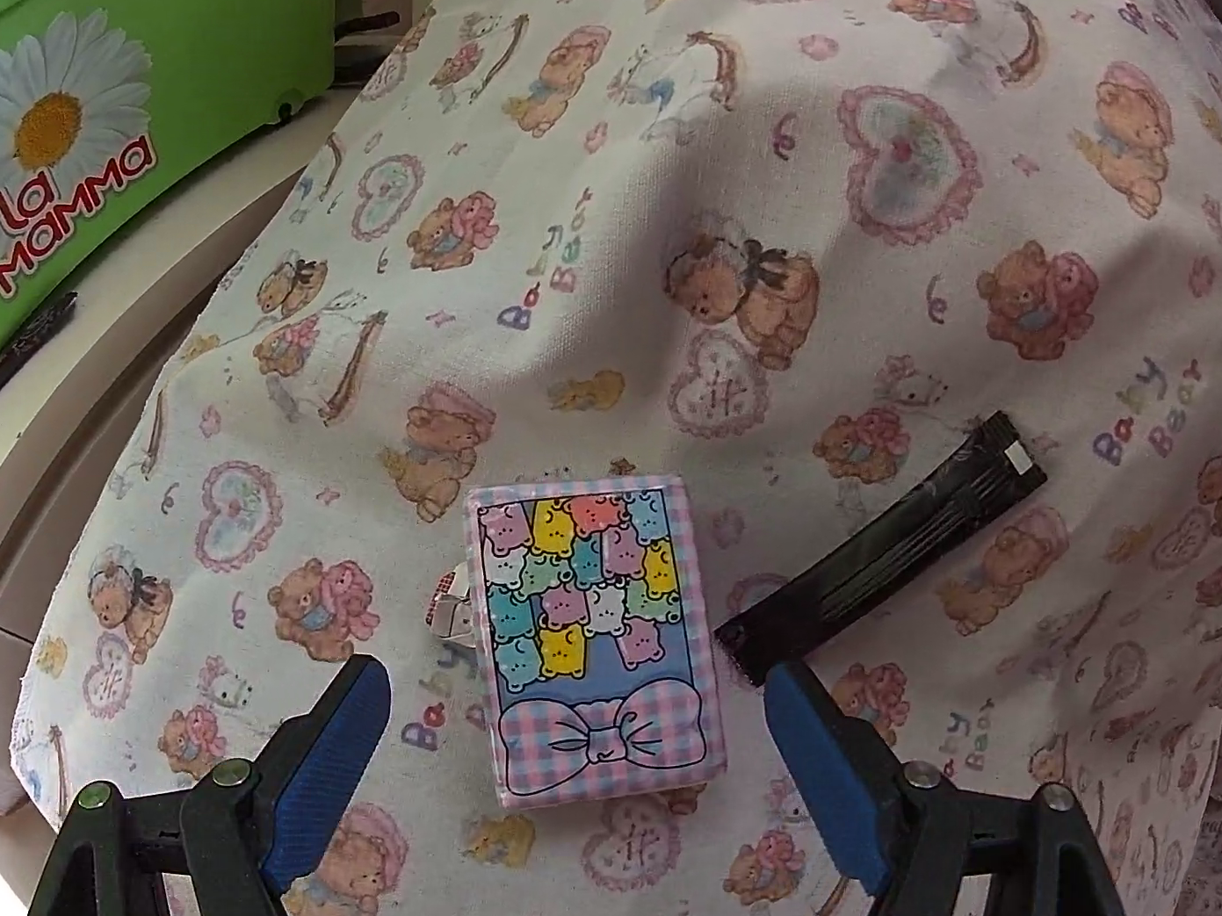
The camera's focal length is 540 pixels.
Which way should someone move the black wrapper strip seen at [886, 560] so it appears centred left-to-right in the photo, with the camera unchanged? left
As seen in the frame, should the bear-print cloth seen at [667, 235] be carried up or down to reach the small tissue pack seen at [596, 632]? down
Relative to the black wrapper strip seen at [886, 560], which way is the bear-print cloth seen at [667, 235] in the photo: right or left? left
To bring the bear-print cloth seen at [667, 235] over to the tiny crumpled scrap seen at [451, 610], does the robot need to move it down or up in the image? down
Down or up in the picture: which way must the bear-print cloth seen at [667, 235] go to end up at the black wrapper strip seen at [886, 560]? down
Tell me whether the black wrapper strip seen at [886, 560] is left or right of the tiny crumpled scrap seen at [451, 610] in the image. right
